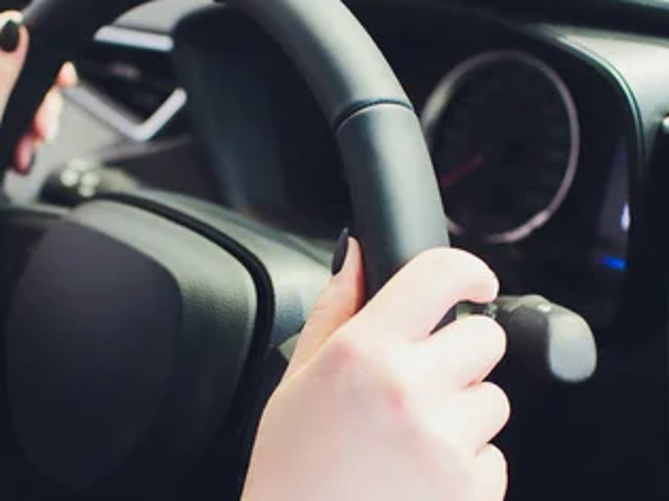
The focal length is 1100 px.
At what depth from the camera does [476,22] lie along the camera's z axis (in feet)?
2.77

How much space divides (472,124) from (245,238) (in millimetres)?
339

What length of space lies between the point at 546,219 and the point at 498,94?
0.11 metres

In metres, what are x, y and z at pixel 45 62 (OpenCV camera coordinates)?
(-0.18, -0.12, 0.69)

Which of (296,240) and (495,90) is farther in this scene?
(495,90)

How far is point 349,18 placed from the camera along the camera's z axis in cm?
48

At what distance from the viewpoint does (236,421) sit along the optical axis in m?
0.62

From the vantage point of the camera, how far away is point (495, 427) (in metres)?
0.44

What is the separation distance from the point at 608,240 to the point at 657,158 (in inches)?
6.0

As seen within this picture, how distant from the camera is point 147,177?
41.6 inches

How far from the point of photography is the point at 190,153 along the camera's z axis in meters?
1.11

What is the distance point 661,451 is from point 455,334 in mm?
418

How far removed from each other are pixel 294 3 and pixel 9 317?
35cm

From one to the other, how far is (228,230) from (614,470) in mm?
380

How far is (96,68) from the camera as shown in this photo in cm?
125

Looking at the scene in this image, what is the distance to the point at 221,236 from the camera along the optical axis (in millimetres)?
646

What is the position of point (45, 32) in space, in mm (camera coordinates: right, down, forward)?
(-173, -130, 656)

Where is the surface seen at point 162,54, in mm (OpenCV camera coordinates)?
(-169, -193, 1083)

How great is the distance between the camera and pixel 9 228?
2.60ft

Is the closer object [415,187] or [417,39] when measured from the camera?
[415,187]

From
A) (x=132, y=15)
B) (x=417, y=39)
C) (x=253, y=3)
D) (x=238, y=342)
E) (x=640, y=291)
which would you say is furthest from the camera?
(x=132, y=15)

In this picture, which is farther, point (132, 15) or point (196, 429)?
point (132, 15)

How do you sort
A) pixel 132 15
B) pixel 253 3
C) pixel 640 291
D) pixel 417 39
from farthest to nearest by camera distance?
pixel 132 15 > pixel 417 39 > pixel 640 291 > pixel 253 3
